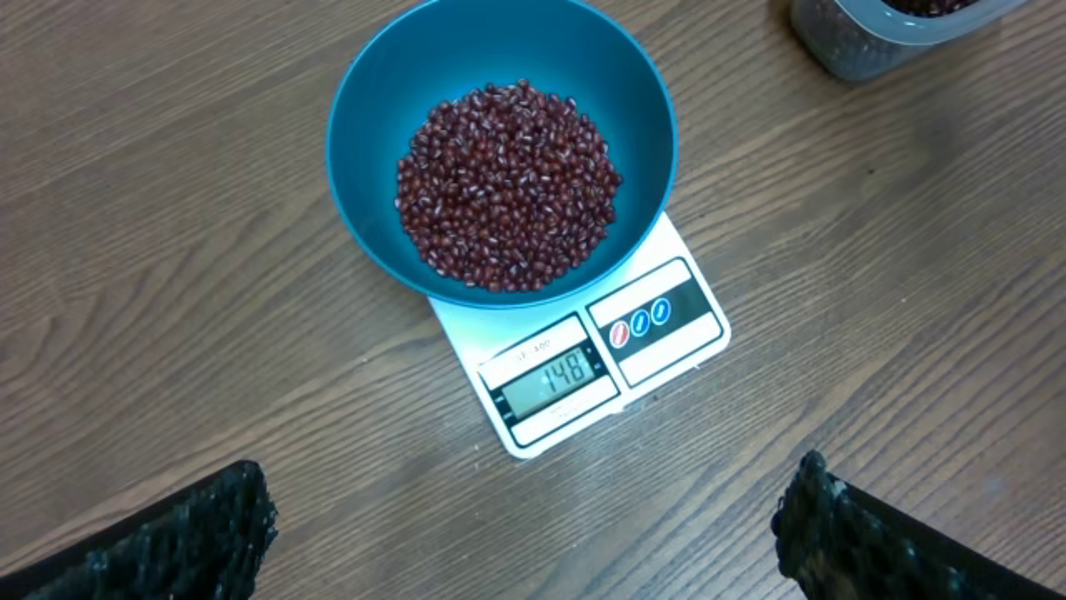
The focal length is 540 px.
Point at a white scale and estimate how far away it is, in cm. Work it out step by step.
Position in the image: (568, 357)
Edges: (473, 382), (698, 270)
Apparent size = sqrt((698 - 473)^2 + (382 - 270)^2) = 251 px
Physical size ≈ 15.2 cm
Distance from the camera = focal length * physical size / apparent size = 540 * 15.2 / 251 = 32.7 cm
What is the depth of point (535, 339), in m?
0.322
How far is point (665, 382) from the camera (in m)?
0.329
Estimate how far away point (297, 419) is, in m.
0.329
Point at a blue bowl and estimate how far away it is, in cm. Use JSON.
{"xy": [460, 44], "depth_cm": 30.0}
